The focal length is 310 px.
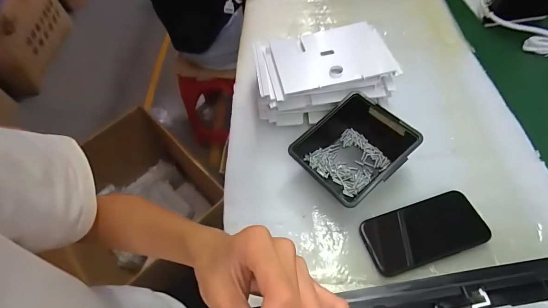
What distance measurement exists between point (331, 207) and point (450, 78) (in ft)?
1.089

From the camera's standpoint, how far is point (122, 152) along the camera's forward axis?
1.280 m

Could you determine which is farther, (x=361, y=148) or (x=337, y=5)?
(x=337, y=5)

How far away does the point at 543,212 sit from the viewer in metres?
0.395

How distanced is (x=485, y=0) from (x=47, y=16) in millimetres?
2126

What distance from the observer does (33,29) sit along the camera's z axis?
1668 mm

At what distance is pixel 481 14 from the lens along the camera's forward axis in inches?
26.28

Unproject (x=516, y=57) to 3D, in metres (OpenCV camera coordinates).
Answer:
(0.481, -0.192, 0.613)

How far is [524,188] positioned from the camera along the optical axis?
1.360 ft

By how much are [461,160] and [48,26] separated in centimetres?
216.8

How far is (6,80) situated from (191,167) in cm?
120.8

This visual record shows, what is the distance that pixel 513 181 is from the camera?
16.65 inches

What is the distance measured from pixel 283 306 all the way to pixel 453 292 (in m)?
0.150

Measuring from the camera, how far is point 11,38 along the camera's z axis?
56.53 inches

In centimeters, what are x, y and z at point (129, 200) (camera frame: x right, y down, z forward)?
(-18.2, 5.8, 38.7)

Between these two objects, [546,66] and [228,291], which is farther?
[546,66]

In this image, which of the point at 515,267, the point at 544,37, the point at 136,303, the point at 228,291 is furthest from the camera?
the point at 544,37

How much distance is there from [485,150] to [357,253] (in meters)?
0.253

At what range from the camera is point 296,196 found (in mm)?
441

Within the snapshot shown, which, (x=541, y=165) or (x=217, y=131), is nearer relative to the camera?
(x=541, y=165)

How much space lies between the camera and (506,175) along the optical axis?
429 millimetres

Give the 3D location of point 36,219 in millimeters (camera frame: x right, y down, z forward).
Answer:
(-218, 60, 283)

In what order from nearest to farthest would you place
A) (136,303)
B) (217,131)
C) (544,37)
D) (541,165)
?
(541,165), (136,303), (544,37), (217,131)
